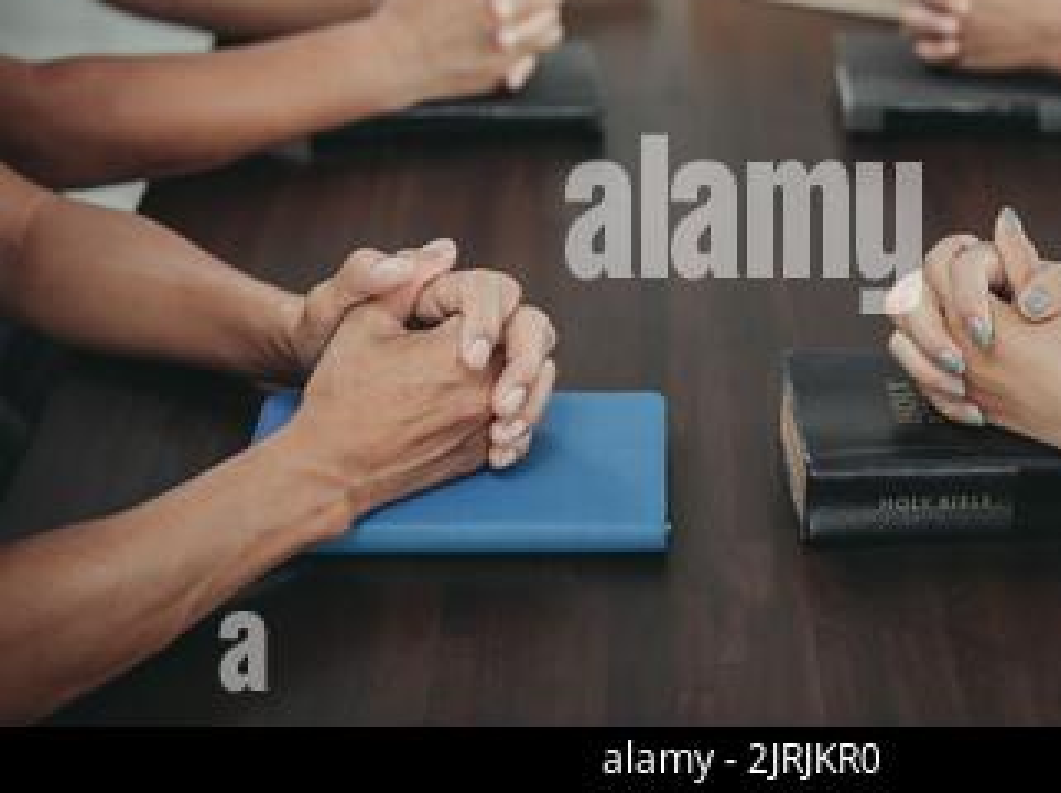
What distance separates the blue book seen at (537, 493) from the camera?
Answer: 1.6 metres
